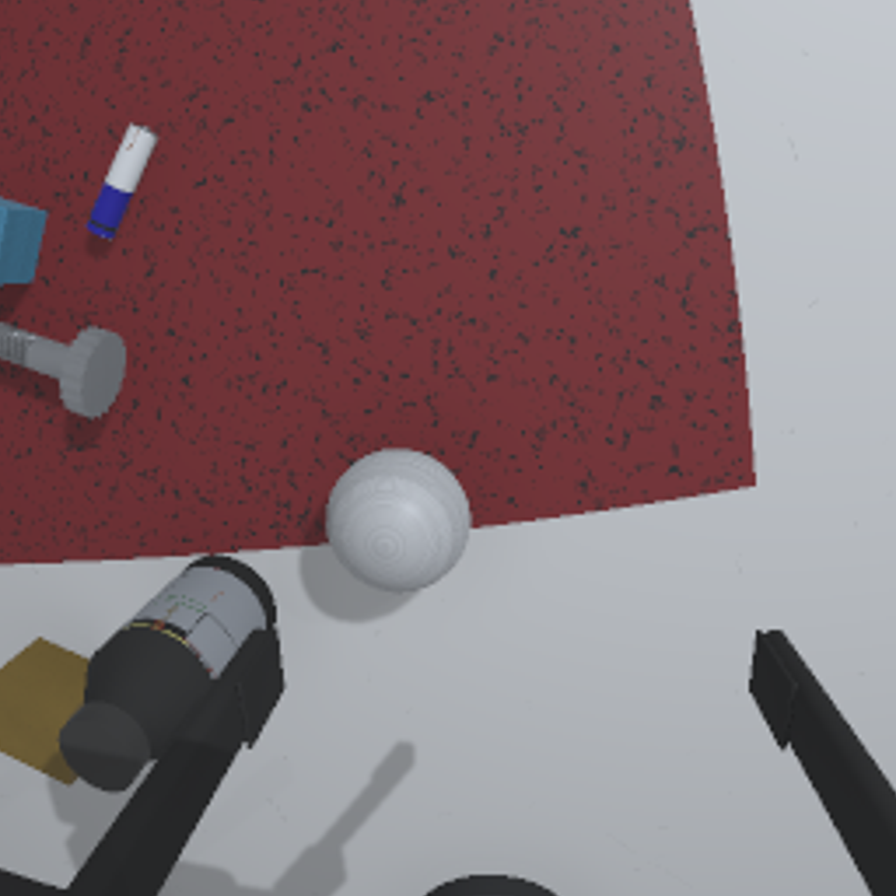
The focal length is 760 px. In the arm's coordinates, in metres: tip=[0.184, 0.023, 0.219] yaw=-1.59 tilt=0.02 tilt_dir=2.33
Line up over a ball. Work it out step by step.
Ball: pixel (397, 519)
Spot straight below the gripper: (524, 451)
Gap right in the image ≈ -0.045 m
Gap up in the image ≈ -0.012 m
Image right, in the arm's axes = (cos(yaw), sin(yaw)) = (cos(-1.59), sin(-1.59)) = (-0.019, -1.000)
Image up, in the arm's axes = (-sin(yaw), cos(yaw)) = (1.000, -0.019)
Move = gap right × image right + gap up × image up = -0.045 × (-0.019, -1.000) + (-0.012) × (1.000, -0.019) = (-0.011, 0.045) m
New position = tip + move = (0.184, 0.023) + (-0.011, 0.045) = (0.173, 0.068) m
Distance to move = √((-0.011)² + 0.045²) = 0.046 m
Lined up to begin with (within 0.02 m)? 0.046 ≥ 0.02, so no
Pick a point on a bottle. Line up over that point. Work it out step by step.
Bottle: pixel (162, 670)
Spot straight below the gripper: (524, 451)
Gap right in the image ≈ -0.126 m
Gap up in the image ≈ -0.060 m
Image right, in the arm's axes = (cos(yaw), sin(yaw)) = (cos(-1.59), sin(-1.59)) = (-0.019, -1.000)
Image up, in the arm's axes = (-sin(yaw), cos(yaw)) = (1.000, -0.019)
Move = gap right × image right + gap up × image up = -0.126 × (-0.019, -1.000) + (-0.060) × (1.000, -0.019) = (-0.058, 0.127) m
New position = tip + move = (0.184, 0.023) + (-0.058, 0.127) = (0.126, 0.150) m
Distance to move = √((-0.058)² + 0.127²) = 0.140 m
Lined up to begin with (within 0.02 m)? 0.140 ≥ 0.02, so no
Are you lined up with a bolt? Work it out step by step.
Bolt: pixel (82, 369)
Spot straight below the gripper: (524, 451)
Gap right in the image ≈ -0.181 m
Gap up in the image ≈ 0.039 m
Image right, in the arm's axes = (cos(yaw), sin(yaw)) = (cos(-1.59), sin(-1.59)) = (-0.019, -1.000)
Image up, in the arm's axes = (-sin(yaw), cos(yaw)) = (1.000, -0.019)
Move = gap right × image right + gap up × image up = -0.181 × (-0.019, -1.000) + 0.039 × (1.000, -0.019) = (0.042, 0.180) m
New position = tip + move = (0.184, 0.023) + (0.042, 0.180) = (0.226, 0.203) m
Distance to move = √(0.042² + 0.180²) = 0.185 m
Lined up (within 0.02 m)? 0.185 ≥ 0.02, so no
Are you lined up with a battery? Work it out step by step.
Battery: pixel (120, 180)
Spot straight below the gripper: (524, 451)
Gap right in the image ≈ -0.173 m
Gap up in the image ≈ 0.118 m
Image right, in the arm's axes = (cos(yaw), sin(yaw)) = (cos(-1.59), sin(-1.59)) = (-0.019, -1.000)
Image up, in the arm's axes = (-sin(yaw), cos(yaw)) = (1.000, -0.019)
Move = gap right × image right + gap up × image up = -0.173 × (-0.019, -1.000) + 0.118 × (1.000, -0.019) = (0.121, 0.171) m
New position = tip + move = (0.184, 0.023) + (0.121, 0.171) = (0.305, 0.194) m
Distance to move = √(0.121² + 0.171²) = 0.209 m
Lined up (within 0.02 m)? 0.209 ≥ 0.02, so no
